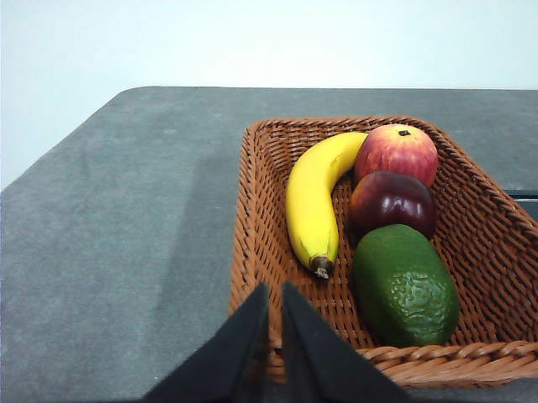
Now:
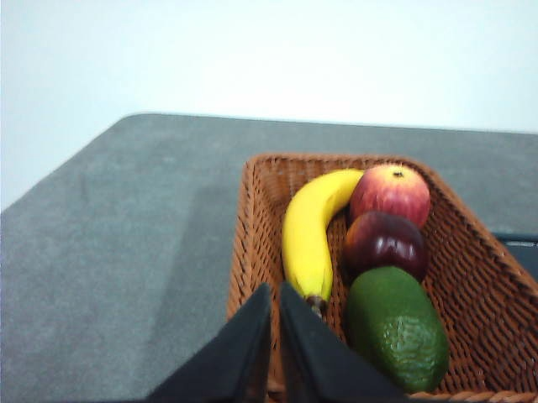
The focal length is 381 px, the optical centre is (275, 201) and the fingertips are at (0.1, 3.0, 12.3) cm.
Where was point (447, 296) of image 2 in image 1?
[456, 254]
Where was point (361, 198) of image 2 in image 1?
[367, 159]
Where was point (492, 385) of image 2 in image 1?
[503, 339]
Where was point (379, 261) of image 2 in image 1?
[386, 220]
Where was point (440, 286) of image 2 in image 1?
[449, 244]
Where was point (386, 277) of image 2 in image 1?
[393, 234]
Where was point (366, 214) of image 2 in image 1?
[371, 174]
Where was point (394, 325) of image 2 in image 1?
[402, 281]
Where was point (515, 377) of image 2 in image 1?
[528, 329]
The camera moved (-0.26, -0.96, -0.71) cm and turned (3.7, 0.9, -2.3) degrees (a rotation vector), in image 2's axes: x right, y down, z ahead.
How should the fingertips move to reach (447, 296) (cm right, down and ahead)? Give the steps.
Match in image 1: (456, 254)
Lens distortion: small
Without the rotation = (456, 254) rotated by (-3.7, -0.9, 2.3) degrees = (448, 286)
Disparity in y = 286 - 296 = -10 px
Pixels from centre = 286 - 201 = 85 px
Depth = (focal length × move down - pixels from centre × move ahead) / disparity = (381 × (-0.96) - 85 × (-0.71)) / (-10) = (-365.76 - (-60.35)) / (-10) = -305.41 / (-10) = 30.5 cm
Right of the camera = (x - centre x) × depth / focal length = (447 - 275) × 30.5 / 381 = 13.8 cm
Down from the camera = (y - centre y) × depth / focal length = (296 - 201) × 30.5 / 381 = 7.6 cm
Offset = (right, down, depth) - fingertips = (13.8, 7.6, 30.5) - (0.1, 3.0, 12.3) = (13.7, 4.6, 18.2) cm
Would the fingertips close on that exact spot? no
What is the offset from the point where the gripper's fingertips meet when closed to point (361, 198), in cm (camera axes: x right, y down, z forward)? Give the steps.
Match in image 1: (367, 159)
Lens distortion: small
Without the rotation = (367, 159) rotated by (-3.7, -0.9, 2.3) degrees = (361, 187)
Disparity in y = 187 - 198 = -11 px
Pixels from centre = 187 - 201 = -14 px
Depth = (focal length × move down - pixels from centre × move ahead) / disparity = (381 × (-0.96) - (-14) × (-0.71)) / (-11) = (-365.76 - 9.94) / (-11) = -375.7 / (-11) = 34.2 cm
Right of the camera = (x - centre x) × depth / focal length = (361 - 275) × 34.2 / 381 = 7.7 cm
Down from the camera = (y - centre y) × depth / focal length = (198 - 201) × 34.2 / 381 = -0.3 cm
Offset = (right, down, depth) - fingertips = (7.7, -0.3, 34.2) - (0.1, 3.0, 12.3) = (7.6, -3.3, 21.9) cm
Would the fingertips close on that exact spot? no
